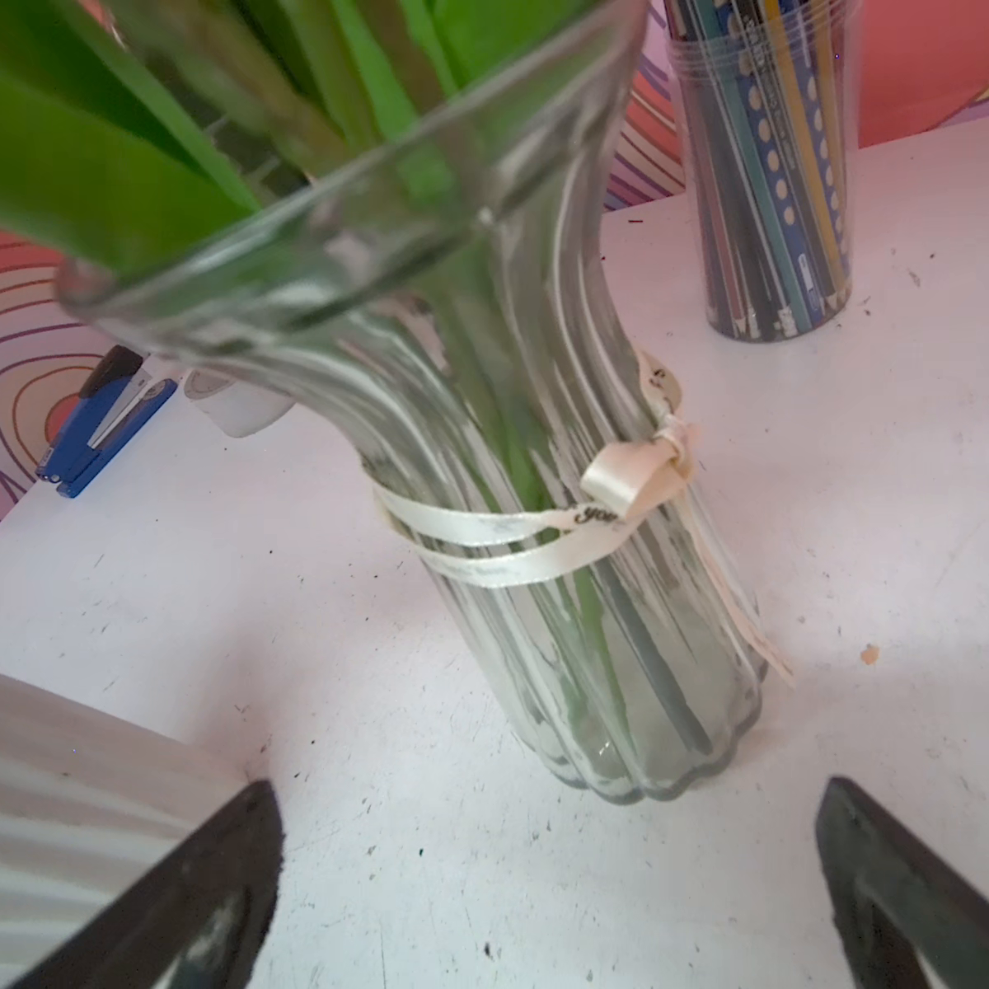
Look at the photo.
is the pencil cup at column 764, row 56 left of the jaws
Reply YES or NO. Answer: NO
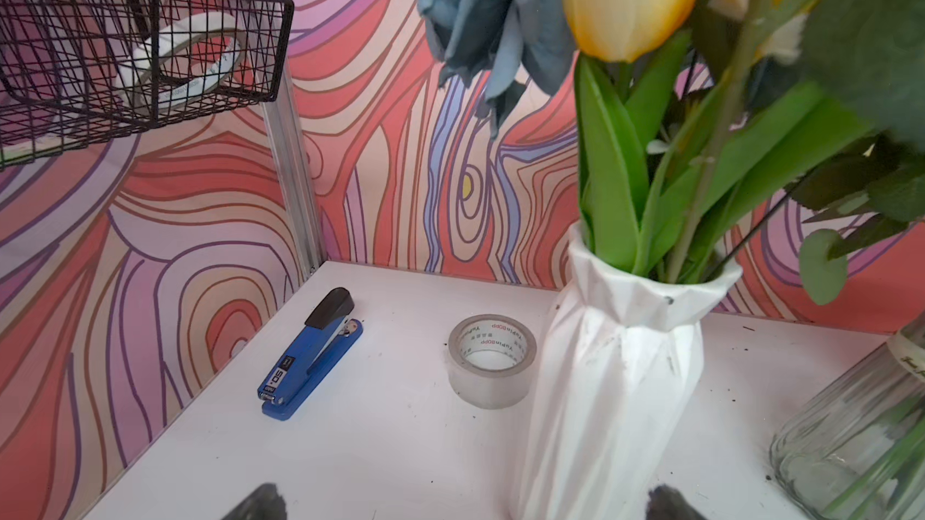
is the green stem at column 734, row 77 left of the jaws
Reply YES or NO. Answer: NO
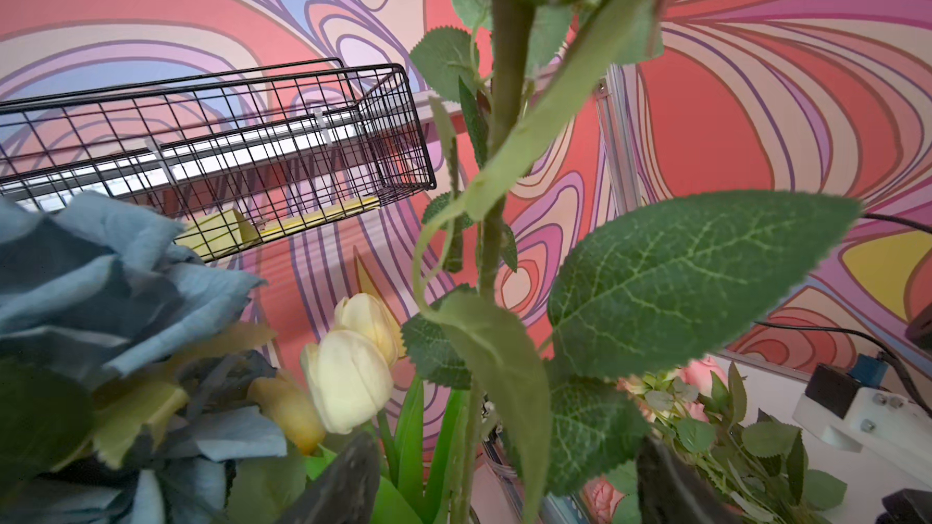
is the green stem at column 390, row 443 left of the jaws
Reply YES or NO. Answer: YES
